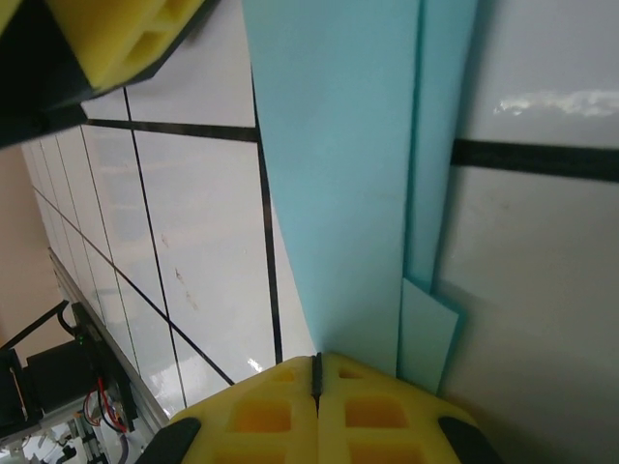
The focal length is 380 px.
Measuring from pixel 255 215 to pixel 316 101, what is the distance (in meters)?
0.04

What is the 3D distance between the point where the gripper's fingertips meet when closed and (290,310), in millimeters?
21

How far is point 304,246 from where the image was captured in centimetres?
9.1

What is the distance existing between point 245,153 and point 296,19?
0.04 metres

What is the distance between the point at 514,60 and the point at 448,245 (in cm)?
2.9

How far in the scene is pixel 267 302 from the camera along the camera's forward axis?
0.383 ft

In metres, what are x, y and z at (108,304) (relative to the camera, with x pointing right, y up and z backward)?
(-0.176, -0.061, -0.334)

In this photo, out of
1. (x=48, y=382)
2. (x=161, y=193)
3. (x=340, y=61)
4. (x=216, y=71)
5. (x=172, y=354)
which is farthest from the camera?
(x=48, y=382)

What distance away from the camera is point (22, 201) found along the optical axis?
1.919ft

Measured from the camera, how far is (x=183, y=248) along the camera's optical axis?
0.519 feet

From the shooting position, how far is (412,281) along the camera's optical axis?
0.07 metres

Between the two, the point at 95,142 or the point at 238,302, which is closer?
the point at 238,302

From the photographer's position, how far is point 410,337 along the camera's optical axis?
0.245 feet

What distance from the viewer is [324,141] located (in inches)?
3.02

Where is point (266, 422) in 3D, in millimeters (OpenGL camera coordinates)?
(-8, -36, -73)

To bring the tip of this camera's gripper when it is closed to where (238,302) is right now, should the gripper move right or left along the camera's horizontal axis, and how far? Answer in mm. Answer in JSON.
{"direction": "left", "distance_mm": 27}

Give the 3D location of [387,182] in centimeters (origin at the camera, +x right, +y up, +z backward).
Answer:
(1.4, 1.0, -6.8)

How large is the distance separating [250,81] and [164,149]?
0.07 meters

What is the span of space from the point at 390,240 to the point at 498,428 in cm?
3.8

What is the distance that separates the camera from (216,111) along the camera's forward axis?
0.361 feet

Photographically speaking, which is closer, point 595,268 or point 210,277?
point 595,268

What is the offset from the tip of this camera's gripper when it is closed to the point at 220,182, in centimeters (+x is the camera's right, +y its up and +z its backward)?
(-3.0, 5.1, -2.6)

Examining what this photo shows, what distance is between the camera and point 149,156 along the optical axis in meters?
0.16

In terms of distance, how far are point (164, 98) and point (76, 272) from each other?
1.261 feet

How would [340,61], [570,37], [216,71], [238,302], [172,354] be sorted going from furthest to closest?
[172,354], [238,302], [216,71], [340,61], [570,37]

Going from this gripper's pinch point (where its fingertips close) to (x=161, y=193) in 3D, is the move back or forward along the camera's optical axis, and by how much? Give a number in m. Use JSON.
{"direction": "forward", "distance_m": 0.069}

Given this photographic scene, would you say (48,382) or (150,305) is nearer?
(150,305)
